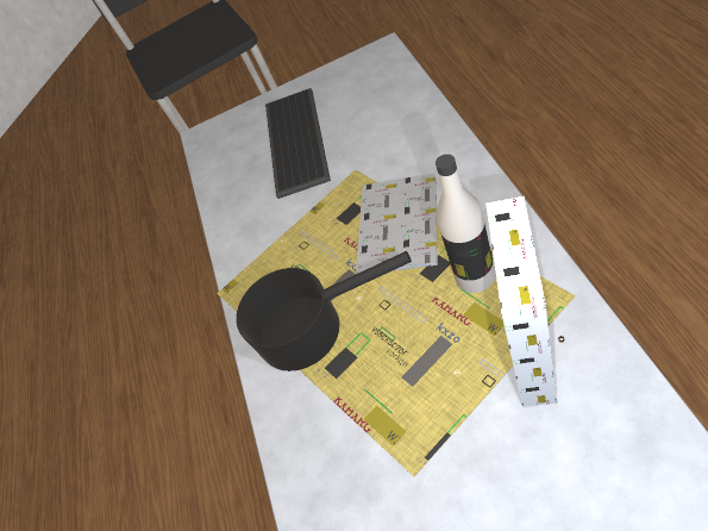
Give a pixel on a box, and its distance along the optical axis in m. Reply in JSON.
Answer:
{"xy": [521, 300], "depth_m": 0.766}

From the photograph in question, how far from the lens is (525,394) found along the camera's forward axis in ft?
3.107

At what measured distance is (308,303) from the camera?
1.239 meters

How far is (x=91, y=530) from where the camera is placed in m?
1.807

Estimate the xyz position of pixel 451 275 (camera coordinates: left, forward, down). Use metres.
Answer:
(-0.185, 1.177, 0.019)

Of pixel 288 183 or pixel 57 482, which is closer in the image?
pixel 288 183

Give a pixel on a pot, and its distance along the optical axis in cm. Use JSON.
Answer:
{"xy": [294, 310], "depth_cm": 123.9}

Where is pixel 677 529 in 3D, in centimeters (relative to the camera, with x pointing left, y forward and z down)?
(-43.7, 81.8, 35.6)

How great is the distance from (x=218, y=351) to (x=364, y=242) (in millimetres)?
956

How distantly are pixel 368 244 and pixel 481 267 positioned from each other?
0.274 m

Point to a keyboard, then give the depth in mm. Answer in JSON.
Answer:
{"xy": [296, 144], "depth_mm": 1527}

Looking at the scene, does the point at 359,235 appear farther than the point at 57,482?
No

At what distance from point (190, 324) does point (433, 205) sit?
1.177 metres

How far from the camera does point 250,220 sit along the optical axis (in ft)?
4.725

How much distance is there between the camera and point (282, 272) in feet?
3.908

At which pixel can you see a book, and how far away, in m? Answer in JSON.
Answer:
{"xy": [399, 222], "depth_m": 1.283}

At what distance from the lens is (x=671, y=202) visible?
1.854 metres

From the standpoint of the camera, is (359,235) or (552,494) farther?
(359,235)

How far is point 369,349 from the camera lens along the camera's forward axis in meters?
1.136

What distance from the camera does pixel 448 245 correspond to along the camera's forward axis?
105.3cm

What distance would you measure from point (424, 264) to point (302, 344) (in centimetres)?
28.7
